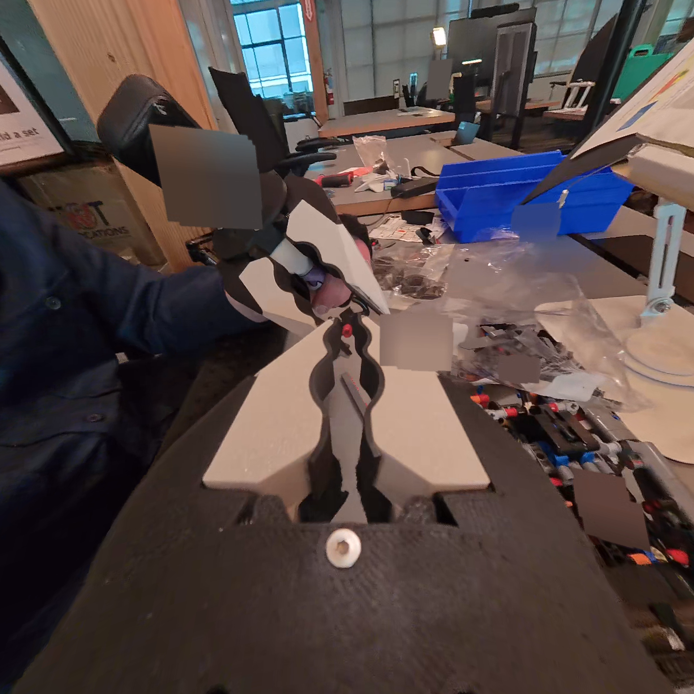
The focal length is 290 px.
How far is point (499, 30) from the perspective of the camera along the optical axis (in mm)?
1312

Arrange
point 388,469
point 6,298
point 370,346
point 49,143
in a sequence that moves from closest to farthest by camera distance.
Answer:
point 388,469 < point 370,346 < point 6,298 < point 49,143

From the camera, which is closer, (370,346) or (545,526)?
(545,526)

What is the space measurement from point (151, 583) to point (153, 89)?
0.674ft

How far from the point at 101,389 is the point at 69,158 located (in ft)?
2.02

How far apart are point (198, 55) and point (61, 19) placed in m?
4.59

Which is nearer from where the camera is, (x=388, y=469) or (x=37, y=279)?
(x=388, y=469)

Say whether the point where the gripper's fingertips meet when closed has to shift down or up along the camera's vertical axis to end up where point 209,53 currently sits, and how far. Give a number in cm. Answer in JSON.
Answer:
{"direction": "up", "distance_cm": 377.9}

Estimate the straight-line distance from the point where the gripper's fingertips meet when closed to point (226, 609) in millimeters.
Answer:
123

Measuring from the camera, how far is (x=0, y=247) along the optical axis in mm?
270

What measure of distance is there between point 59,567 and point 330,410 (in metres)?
0.30

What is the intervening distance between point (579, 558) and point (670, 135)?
1.212 ft

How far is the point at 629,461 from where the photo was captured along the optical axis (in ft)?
0.62

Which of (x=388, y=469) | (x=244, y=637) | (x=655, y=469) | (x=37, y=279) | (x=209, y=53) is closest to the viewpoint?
(x=244, y=637)

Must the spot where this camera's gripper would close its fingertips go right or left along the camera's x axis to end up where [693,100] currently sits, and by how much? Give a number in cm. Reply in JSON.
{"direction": "right", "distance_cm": 29.0}

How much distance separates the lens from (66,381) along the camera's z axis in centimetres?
30.9

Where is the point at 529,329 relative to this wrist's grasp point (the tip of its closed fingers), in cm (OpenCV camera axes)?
(20.0, -0.5, 16.8)

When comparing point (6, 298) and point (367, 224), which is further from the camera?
point (367, 224)

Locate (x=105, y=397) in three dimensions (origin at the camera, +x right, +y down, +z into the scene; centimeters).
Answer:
(-27.3, 5.7, 32.9)

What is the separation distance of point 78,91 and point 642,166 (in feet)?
2.81

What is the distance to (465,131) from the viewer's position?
1.29 meters

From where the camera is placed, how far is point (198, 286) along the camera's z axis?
388 mm

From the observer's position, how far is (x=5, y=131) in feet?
1.77

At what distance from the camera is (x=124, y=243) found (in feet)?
8.07

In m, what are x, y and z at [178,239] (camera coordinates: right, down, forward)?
(-0.404, -0.259, 0.698)

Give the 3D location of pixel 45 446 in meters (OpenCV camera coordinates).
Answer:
(-0.267, 0.088, 0.257)

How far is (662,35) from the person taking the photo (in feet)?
12.98
